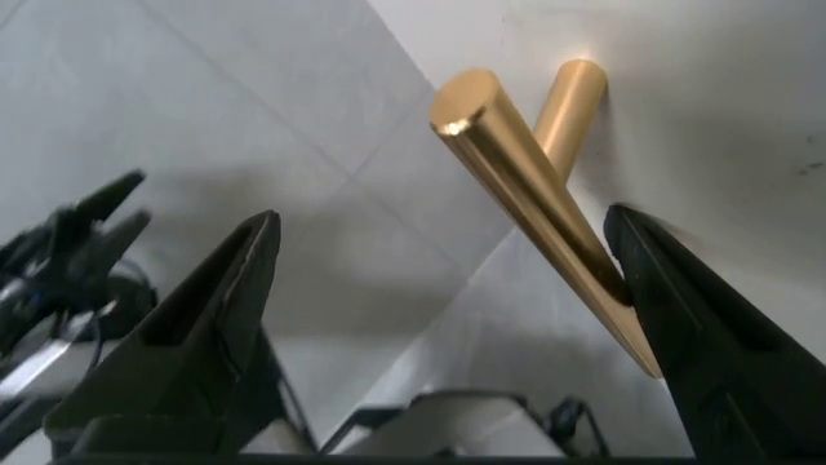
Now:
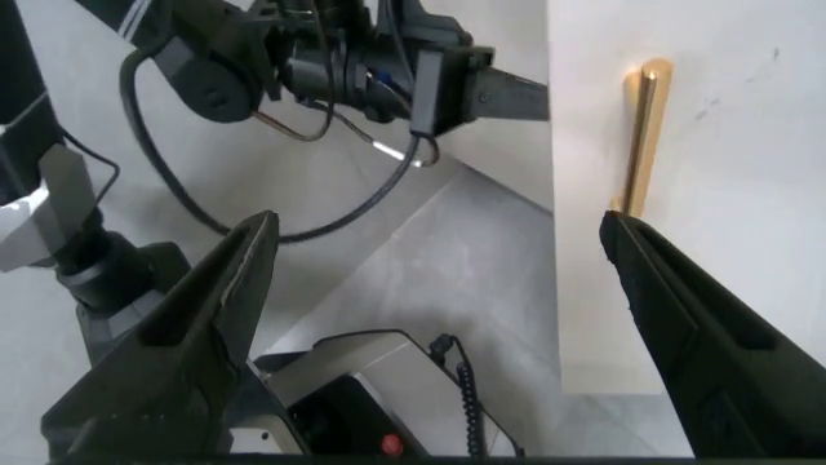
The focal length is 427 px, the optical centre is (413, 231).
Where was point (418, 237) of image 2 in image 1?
[500, 283]
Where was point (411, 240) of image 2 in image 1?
[491, 287]
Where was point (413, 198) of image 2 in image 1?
[493, 234]
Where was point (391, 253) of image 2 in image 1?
[469, 303]
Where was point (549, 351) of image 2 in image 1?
out of view
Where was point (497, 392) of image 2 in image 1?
out of view
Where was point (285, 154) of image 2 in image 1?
[319, 219]
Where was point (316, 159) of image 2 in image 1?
[358, 217]
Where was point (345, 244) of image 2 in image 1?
[413, 295]
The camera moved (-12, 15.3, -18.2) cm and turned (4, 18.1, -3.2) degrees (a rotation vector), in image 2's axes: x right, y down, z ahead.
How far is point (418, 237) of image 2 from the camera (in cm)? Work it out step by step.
Same point in image 1: (500, 283)
Lens distortion: small
Without the rotation = (500, 283) rotated by (-4, -18.1, 3.2) degrees = (360, 314)
Shift in y = 314 - 237 = 77 px
Pixels from centre = 314 - 231 = 83 px
Depth = (focal length · move down - pixels from centre · move ahead) / shift = (427 · 15.3 - 83 · (-18.2)) / 77 = (6533.1 - (-1510.6)) / 77 = 8043.7 / 77 = 104.5 cm
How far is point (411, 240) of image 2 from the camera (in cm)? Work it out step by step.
Same point in image 1: (491, 287)
Lens distortion: small
Without the rotation = (491, 287) rotated by (-4, -18.1, 3.2) degrees = (351, 318)
Shift in y = 318 - 240 = 78 px
Pixels from centre = 318 - 231 = 87 px
Depth = (focal length · move down - pixels from centre · move ahead) / shift = (427 · 15.3 - 87 · (-18.2)) / 78 = (6533.1 - (-1583.4)) / 78 = 8116.5 / 78 = 104.1 cm
